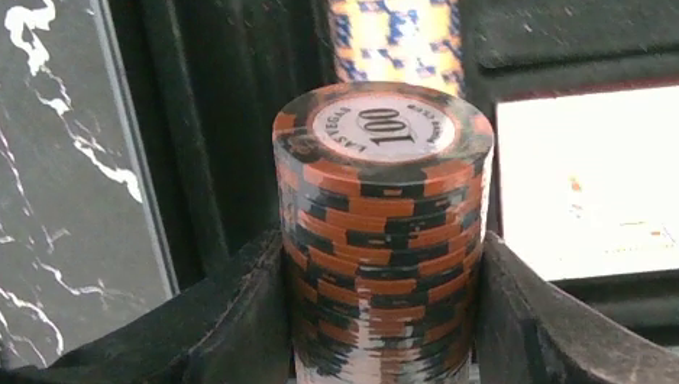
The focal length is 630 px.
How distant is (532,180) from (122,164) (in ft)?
0.513

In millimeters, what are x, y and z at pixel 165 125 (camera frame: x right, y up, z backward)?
(-54, 21, -202)

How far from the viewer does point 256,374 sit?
0.343 feet

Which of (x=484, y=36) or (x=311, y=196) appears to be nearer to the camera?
(x=311, y=196)

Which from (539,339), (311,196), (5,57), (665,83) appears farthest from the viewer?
(5,57)

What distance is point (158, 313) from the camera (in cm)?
9.4

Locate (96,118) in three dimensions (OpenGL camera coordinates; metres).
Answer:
(-0.092, 0.028, -0.246)

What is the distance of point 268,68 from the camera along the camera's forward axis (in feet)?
0.709

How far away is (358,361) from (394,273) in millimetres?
22

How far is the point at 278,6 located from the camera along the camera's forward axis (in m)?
0.211

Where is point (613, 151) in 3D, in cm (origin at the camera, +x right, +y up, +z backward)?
(9.0, 1.3, -19.9)

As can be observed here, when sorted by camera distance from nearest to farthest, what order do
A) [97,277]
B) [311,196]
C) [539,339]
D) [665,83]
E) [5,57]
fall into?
[539,339], [311,196], [665,83], [5,57], [97,277]

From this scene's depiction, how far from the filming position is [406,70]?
0.589 ft

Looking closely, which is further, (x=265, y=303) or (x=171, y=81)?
(x=171, y=81)

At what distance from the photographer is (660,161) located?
198mm

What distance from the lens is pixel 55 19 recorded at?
23.2 centimetres

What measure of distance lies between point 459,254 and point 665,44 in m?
0.138

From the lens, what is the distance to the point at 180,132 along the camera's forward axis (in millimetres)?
204

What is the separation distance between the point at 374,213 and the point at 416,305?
21mm

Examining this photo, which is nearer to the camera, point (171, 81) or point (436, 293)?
point (436, 293)

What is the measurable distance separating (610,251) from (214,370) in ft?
0.564

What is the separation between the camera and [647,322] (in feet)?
0.683

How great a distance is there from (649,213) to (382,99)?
0.131m
